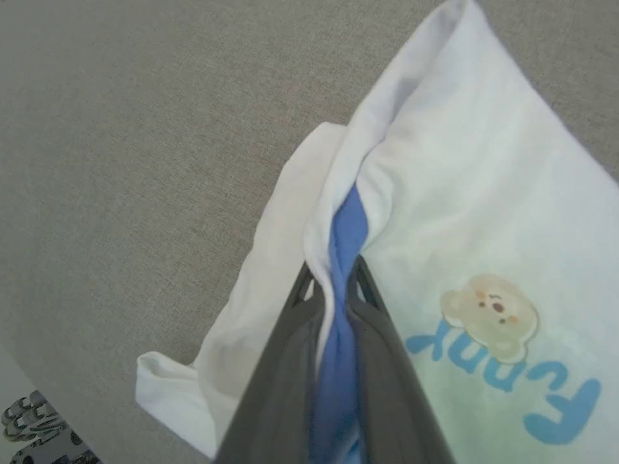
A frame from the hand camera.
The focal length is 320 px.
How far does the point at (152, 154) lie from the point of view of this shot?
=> approx. 216 mm
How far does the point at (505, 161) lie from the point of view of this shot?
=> approx. 148 mm
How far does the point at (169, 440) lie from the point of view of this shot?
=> approx. 164 mm
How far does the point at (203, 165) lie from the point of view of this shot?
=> approx. 201 mm
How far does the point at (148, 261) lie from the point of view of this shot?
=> approx. 194 mm
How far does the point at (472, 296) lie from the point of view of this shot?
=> approx. 137 mm
